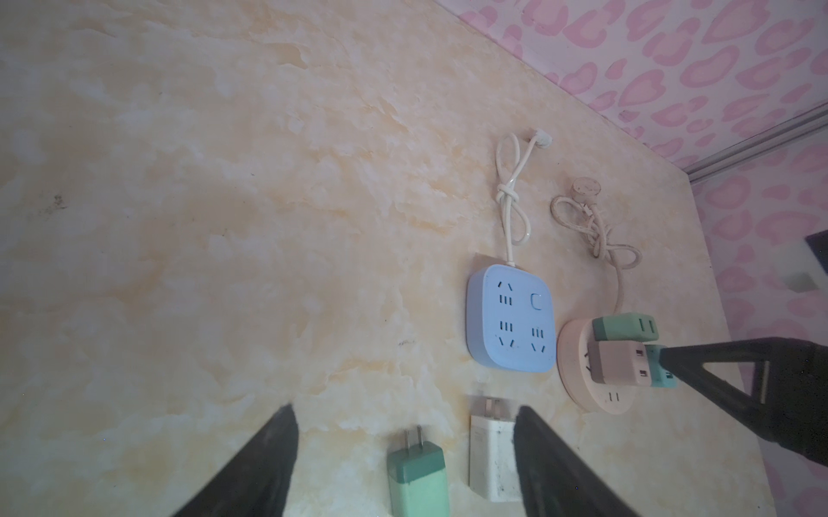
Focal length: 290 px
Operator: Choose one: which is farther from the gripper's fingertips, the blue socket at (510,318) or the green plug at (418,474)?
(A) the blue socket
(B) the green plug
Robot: A
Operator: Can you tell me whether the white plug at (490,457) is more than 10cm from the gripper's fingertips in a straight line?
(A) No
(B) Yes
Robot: B
